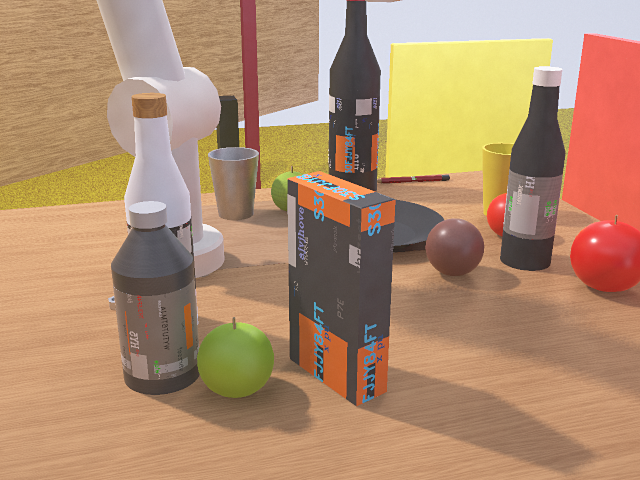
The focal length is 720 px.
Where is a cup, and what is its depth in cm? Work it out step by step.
Location: (234, 181)
Opposite edges: (233, 147), (233, 219)
Apparent size = 219 - 147 = 72 px
Physical size ≈ 10.6 cm
Distance from the camera = focal length · physical size / apparent size = 720 · 10.6 / 72 = 106.0 cm
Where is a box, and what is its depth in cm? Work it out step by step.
Location: (340, 283)
Opposite edges: (341, 179), (341, 394)
Apparent size = 394 - 179 = 215 px
Physical size ≈ 18.2 cm
Distance from the camera = focal length · physical size / apparent size = 720 · 18.2 / 215 = 60.9 cm
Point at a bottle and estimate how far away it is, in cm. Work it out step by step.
Location: (155, 305)
Opposite edges: (145, 201), (166, 393)
Apparent size = √((166 - 145)² + (393 - 201)²) = 193 px
Physical size ≈ 16.4 cm
Distance from the camera = focal length · physical size / apparent size = 720 · 16.4 / 193 = 61.2 cm
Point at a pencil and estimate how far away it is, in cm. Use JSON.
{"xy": [413, 179], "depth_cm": 117.0}
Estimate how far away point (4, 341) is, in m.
0.698
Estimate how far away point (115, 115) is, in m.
0.771
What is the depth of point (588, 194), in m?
1.242
